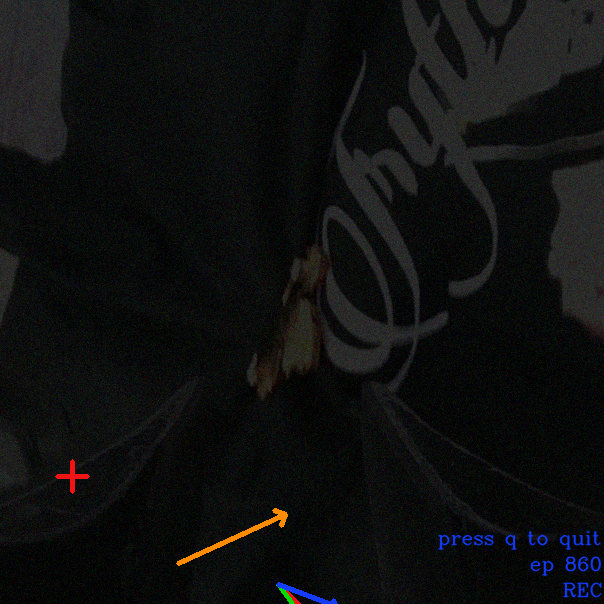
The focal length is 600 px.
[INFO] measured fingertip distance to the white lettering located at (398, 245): 2 inches.
